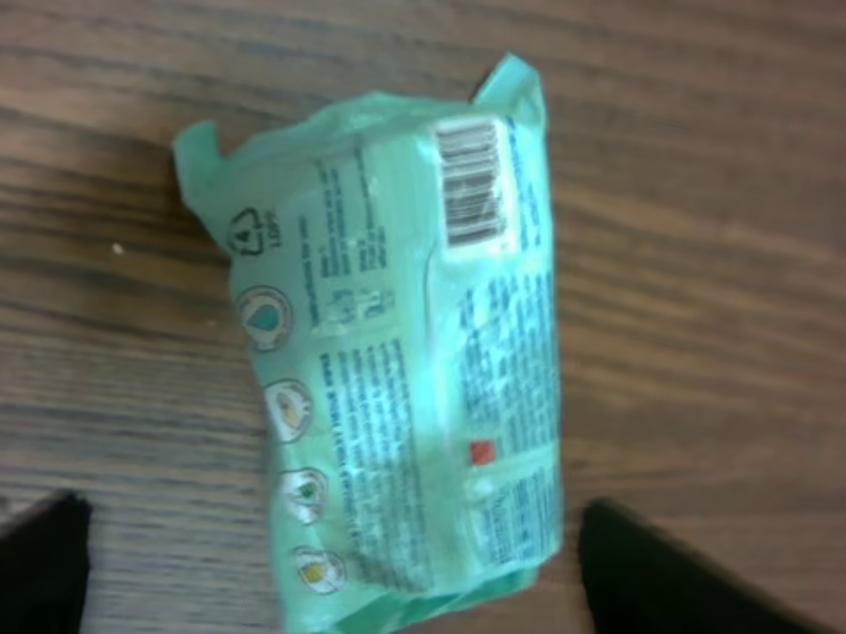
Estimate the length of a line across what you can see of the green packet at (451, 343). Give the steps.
Physical size ≈ 6.5 cm
Endpoints: (262, 384), (554, 321)
Size in the image = √((554 - 262)² + (384 - 321)²) = 299 px
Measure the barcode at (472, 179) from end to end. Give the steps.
Physical size ≈ 2.5 cm
Endpoints: (467, 120), (479, 243)
Size in the image = √((479 - 467)² + (243 - 120)²) = 124 px
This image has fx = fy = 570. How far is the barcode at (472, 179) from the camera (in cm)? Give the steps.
Depth = focal length · physical size / size in the image = 570 · 2.5 / 124 = 11.5 cm
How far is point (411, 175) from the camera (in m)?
0.111
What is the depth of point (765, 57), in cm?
14.8
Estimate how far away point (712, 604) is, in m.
0.062
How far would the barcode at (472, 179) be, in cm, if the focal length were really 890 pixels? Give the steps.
Depth = focal length · physical size / size in the image = 890 · 2.5 / 124 = 17.9 cm
